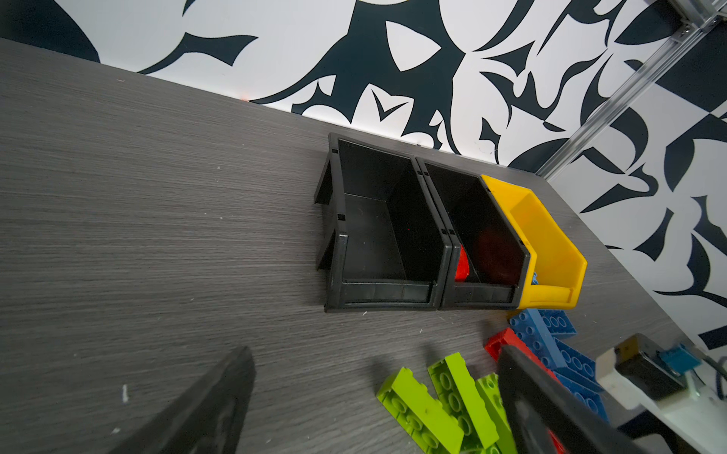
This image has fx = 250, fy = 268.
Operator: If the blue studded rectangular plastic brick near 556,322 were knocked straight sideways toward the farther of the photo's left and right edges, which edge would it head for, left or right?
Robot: Left
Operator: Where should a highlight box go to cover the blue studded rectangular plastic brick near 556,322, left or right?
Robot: Right
